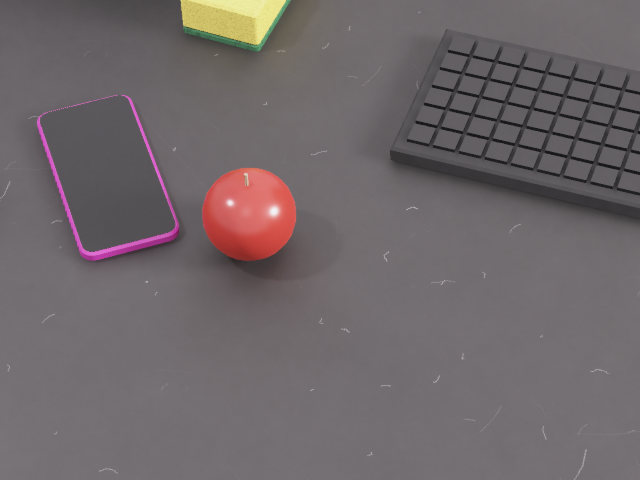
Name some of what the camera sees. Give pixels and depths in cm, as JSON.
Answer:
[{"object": "phone", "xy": [107, 177], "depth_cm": 162.8}]

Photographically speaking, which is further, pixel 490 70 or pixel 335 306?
pixel 490 70

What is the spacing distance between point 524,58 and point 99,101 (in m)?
0.310

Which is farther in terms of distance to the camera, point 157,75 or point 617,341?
point 157,75

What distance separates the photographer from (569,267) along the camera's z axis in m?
1.569

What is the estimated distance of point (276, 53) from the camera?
1.718 metres

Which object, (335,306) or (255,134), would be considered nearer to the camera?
(335,306)

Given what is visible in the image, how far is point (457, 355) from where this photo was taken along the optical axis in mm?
1522

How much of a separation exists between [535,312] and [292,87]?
273 mm

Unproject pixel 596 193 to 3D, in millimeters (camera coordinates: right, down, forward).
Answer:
(190, -32, 1595)

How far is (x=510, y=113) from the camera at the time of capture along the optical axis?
164.4cm

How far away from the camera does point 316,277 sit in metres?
1.571

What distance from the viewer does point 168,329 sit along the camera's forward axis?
5.069 ft

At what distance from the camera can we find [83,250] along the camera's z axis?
5.198 feet

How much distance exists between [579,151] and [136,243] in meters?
0.315

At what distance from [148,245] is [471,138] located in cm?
23.9

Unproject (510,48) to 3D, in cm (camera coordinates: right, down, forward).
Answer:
(13.9, -13.9, 168.8)

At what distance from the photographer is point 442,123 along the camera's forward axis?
1640 millimetres
